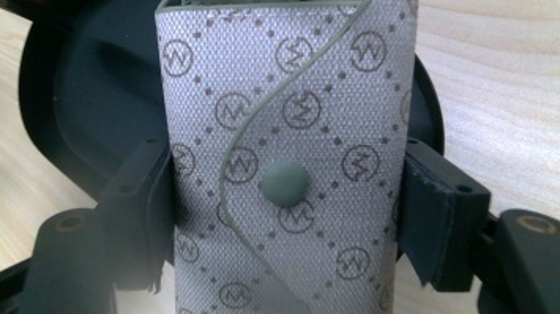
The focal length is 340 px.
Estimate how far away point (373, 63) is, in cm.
7.1
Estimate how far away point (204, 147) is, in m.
0.078
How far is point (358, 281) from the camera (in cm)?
8.2
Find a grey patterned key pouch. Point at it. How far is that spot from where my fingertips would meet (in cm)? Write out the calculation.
Where the fingertips would meet: at (274, 153), depth: about 11.2 cm
Grey patterned key pouch: at (287, 67), depth: about 7.3 cm
Ahead = object depth - fingertip depth = 7.3 - 11.2 = -3.9 cm
Right of the fingertips: about 0.0 cm
Down from the fingertips: about -2.1 cm
Distance = sqrt(ahead^2 + right^2 + down^2) = sqrt((-3.9)^2 + 0.0^2 + (-2.1)^2) = 4.4 cm
